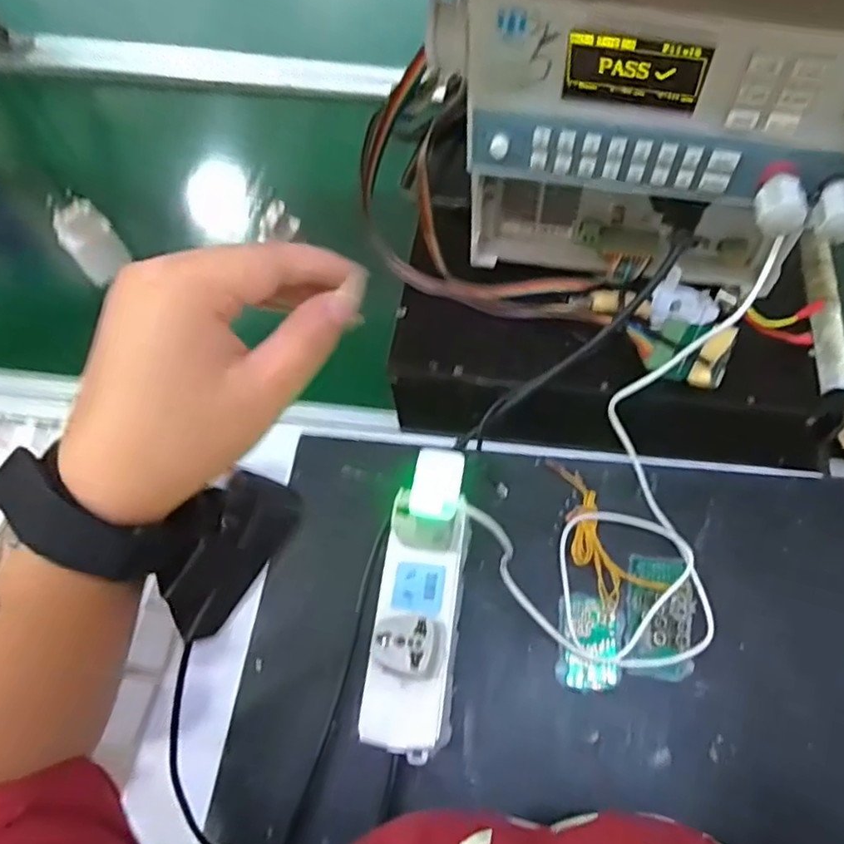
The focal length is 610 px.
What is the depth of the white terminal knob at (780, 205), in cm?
30.5
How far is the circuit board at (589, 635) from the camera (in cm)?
43.6
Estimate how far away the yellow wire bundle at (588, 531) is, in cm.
46.0
